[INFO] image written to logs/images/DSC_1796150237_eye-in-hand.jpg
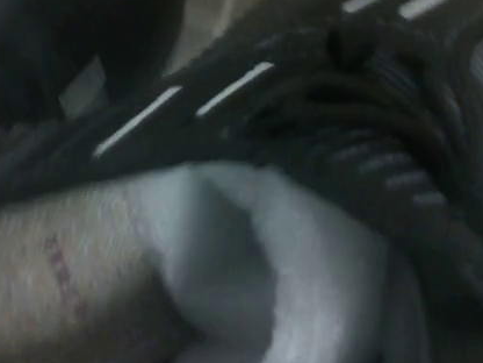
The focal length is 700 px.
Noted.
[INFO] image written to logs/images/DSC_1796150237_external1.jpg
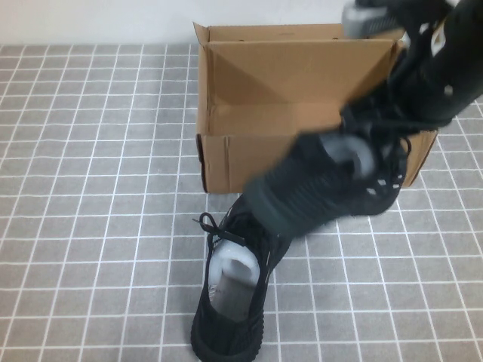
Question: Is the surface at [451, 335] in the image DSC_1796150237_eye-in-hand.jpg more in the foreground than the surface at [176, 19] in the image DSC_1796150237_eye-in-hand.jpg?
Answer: yes

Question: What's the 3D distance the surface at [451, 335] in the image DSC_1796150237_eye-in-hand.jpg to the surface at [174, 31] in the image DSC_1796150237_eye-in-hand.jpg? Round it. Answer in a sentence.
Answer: The estimated distance from the surface at [174, 31] in the image DSC_1796150237_eye-in-hand.jpg to the surface at [451, 335] in the image DSC_1796150237_eye-in-hand.jpg is 0.26 m.

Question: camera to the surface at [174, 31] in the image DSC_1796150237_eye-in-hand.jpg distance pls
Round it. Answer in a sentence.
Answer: From the lens, the surface at [174, 31] in the image DSC_1796150237_eye-in-hand.jpg is about 0.32 m away.

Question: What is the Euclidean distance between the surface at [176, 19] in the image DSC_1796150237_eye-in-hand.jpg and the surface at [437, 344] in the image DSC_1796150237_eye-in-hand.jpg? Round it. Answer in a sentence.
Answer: The actual distance between the surface at [176, 19] in the image DSC_1796150237_eye-in-hand.jpg and the surface at [437, 344] in the image DSC_1796150237_eye-in-hand.jpg is close to 0.26 m.

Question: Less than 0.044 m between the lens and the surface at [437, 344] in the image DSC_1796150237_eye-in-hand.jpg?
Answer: no

